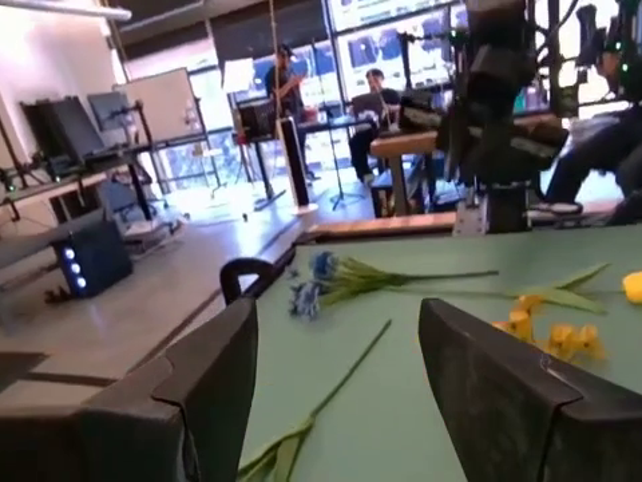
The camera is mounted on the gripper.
Give me the depth of the spot at pixel column 90, row 109. 3.71 metres
At what distance from the camera does the spot at pixel column 376, row 305 appear? 0.58 metres
In this photo, does the spot at pixel column 46, row 374 lie less than 4.6 metres from the point the shot was taken from? yep
how far away is the spot at pixel column 575, row 303 from the camera in this shot 0.49 metres
Camera-to-spot at pixel column 408, row 200 range? 2.06 metres
